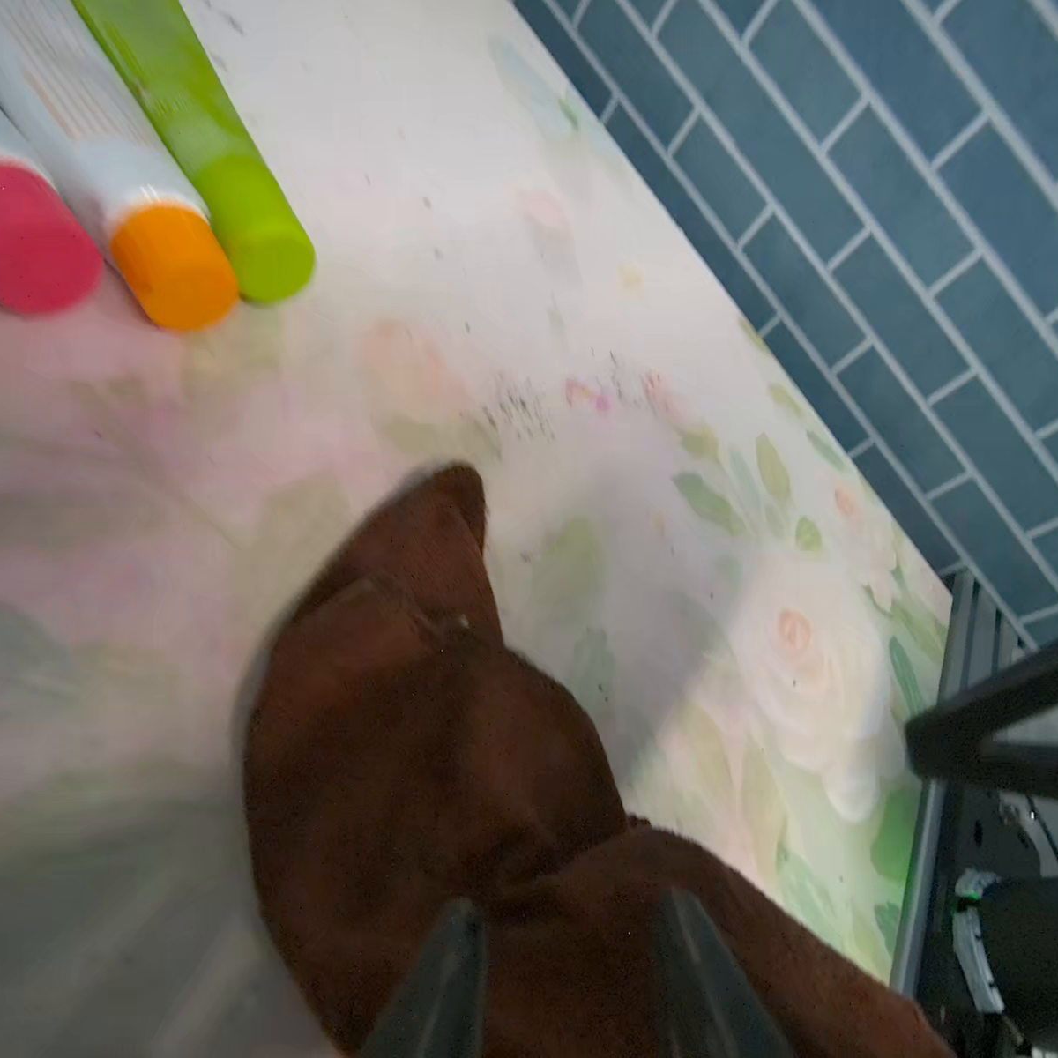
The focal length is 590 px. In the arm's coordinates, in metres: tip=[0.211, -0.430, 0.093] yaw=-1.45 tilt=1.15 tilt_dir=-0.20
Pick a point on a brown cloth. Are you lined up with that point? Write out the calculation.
Brown cloth: pixel (432, 787)
Spot straight below the gripper: (398, 919)
Gap right in the image ≈ -0.001 m
Gap up in the image ≈ 0.026 m
Image right, in the arm's axes = (cos(yaw), sin(yaw)) = (cos(-1.45), sin(-1.45)) = (0.121, -0.993)
Image up, in the arm's axes = (-sin(yaw), cos(yaw)) = (0.993, 0.121)
Move = gap right × image right + gap up × image up = -0.001 × (0.121, -0.993) + 0.026 × (0.993, 0.121) = (0.026, 0.004) m
Goal = tip + move = (0.211, -0.430) + (0.026, 0.004) = (0.237, -0.426) m
Distance to move = √(0.026² + 0.004²) = 0.026 m
Lined up (within 0.02 m)? 0.026 ≥ 0.02, so no
